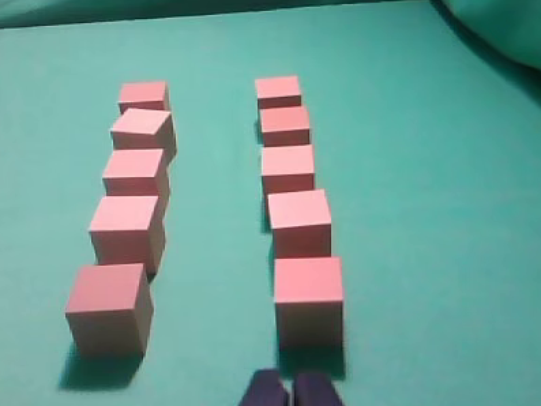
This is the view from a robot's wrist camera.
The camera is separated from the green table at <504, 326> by 30 cm.
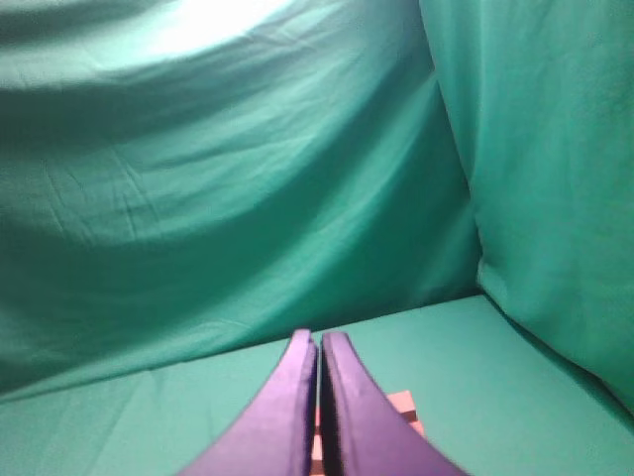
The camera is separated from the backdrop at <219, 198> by 67 cm.
